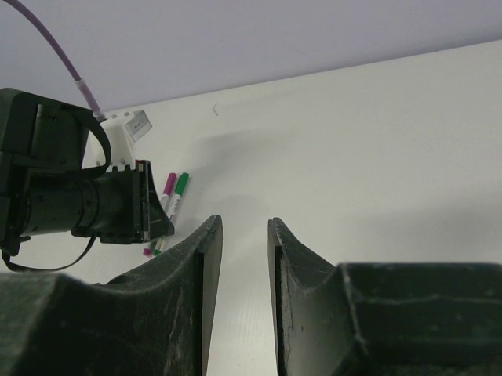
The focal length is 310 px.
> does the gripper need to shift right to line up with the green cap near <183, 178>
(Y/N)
N
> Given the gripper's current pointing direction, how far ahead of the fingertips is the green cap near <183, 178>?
24.2 cm.
